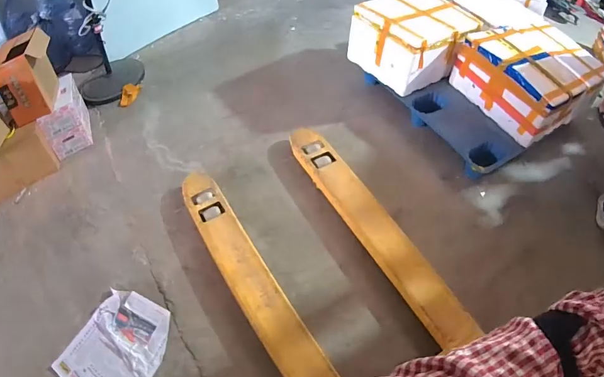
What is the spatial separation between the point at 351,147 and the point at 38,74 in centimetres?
160.9

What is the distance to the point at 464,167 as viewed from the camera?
174.6cm

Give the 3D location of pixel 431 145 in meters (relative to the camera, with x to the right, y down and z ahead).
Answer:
(0.639, -0.223, 1.858)

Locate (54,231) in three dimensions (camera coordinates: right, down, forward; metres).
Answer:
(-1.140, 0.162, 1.505)

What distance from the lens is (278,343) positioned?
1.18 metres

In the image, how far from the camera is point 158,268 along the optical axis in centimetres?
143.1

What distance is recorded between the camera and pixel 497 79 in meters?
1.72

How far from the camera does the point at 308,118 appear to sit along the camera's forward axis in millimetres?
2012

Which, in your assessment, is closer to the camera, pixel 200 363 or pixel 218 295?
pixel 200 363

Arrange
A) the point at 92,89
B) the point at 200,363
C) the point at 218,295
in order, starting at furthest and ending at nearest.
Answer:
the point at 92,89 → the point at 218,295 → the point at 200,363

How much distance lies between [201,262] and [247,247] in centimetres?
19.9

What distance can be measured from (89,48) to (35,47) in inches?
48.29

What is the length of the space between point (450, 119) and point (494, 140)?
25.8cm

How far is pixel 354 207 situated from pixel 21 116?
1640 mm

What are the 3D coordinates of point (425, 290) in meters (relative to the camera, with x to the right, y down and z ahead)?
(0.445, 0.367, 1.320)

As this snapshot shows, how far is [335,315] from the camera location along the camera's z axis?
1.40 metres

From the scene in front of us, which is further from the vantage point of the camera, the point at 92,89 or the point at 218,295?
the point at 92,89

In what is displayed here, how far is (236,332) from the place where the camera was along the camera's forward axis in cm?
126.7

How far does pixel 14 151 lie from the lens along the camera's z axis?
1.57 meters

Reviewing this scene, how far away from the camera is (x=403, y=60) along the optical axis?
5.796 ft

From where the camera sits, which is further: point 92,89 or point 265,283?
point 92,89

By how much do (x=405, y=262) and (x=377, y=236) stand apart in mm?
145

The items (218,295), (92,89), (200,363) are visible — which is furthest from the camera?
(92,89)
